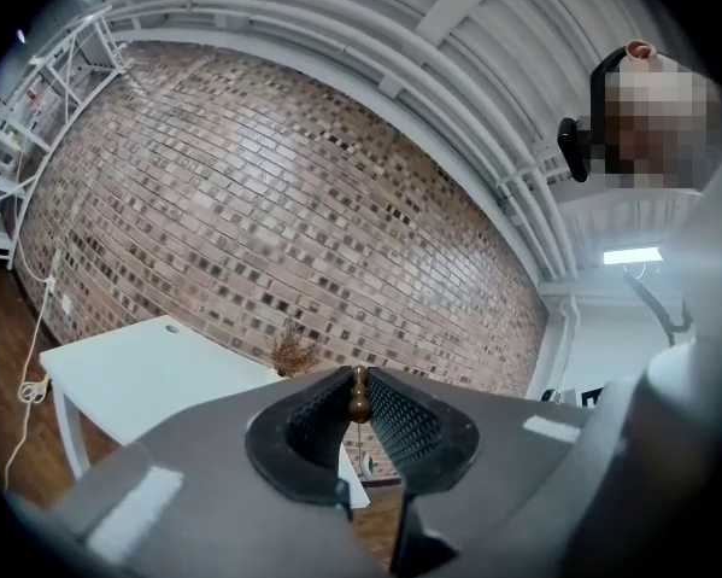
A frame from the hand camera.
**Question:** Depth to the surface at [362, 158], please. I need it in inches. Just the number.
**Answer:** 35.6

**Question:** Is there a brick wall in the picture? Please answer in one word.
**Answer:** Yes

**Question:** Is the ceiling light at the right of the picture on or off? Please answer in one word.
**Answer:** On

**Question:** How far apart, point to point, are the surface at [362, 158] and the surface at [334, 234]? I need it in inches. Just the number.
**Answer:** 19.8

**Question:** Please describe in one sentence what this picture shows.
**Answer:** A wide-angle view past a dark gripper shows a room with a brick wall, a white table, a wooden floor and white pipes along the ceiling, with a person's blurred face at the upper right.

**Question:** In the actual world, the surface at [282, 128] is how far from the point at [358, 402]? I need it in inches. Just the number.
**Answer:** 46.9

